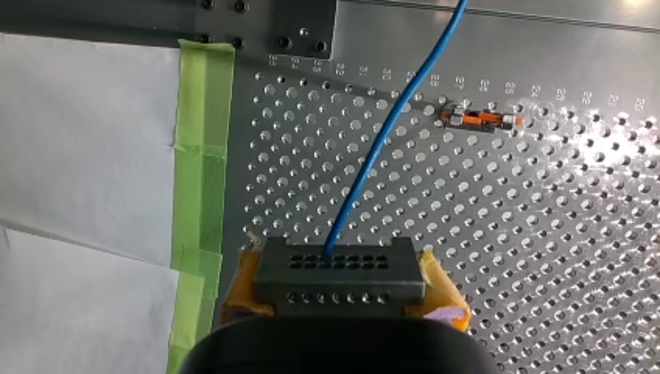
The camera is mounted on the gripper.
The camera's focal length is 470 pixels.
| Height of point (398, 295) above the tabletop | 11.8 in. |
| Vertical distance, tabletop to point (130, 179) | 0.0 in. |
